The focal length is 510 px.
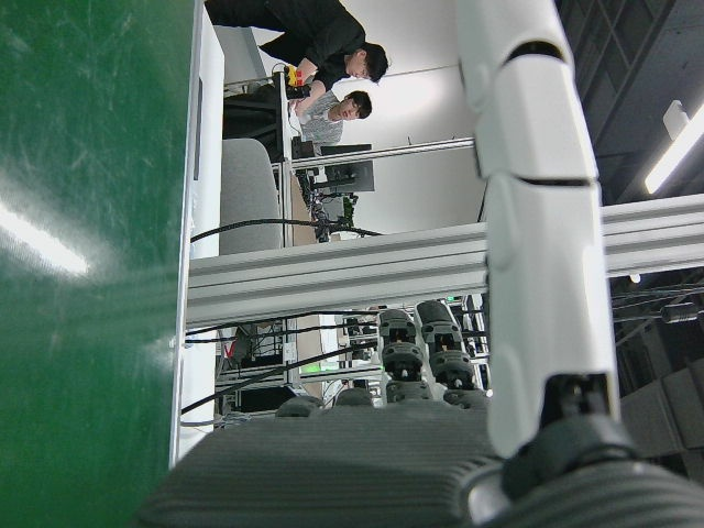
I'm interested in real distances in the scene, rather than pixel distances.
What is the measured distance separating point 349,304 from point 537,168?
1.284ft

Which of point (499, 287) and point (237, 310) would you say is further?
point (237, 310)

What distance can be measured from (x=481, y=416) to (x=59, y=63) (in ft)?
0.74

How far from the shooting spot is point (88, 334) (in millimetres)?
216

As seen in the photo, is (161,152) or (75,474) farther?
(161,152)

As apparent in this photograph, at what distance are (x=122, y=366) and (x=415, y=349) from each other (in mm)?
138

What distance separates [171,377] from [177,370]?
12 millimetres

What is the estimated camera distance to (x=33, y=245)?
0.19m

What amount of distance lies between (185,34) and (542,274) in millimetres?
402

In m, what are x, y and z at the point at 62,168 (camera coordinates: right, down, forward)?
(-0.121, -0.041, 0.211)

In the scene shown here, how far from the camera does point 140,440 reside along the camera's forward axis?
0.25m

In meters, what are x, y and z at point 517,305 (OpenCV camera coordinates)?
(0.023, 0.005, 0.071)

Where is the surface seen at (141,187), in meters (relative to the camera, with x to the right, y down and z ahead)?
(-0.118, -0.045, 0.284)

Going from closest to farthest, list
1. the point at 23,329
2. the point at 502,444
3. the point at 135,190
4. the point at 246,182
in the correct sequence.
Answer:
1. the point at 502,444
2. the point at 23,329
3. the point at 135,190
4. the point at 246,182

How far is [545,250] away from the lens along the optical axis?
0.07m

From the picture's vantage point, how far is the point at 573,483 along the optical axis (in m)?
0.06

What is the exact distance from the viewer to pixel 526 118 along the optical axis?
0.244 ft

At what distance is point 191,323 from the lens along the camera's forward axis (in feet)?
1.57

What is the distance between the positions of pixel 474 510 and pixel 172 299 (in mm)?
270

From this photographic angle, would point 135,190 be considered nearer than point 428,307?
No

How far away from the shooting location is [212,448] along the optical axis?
0.281ft

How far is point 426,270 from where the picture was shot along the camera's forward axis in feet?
1.51

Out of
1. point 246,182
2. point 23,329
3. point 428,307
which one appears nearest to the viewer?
point 23,329
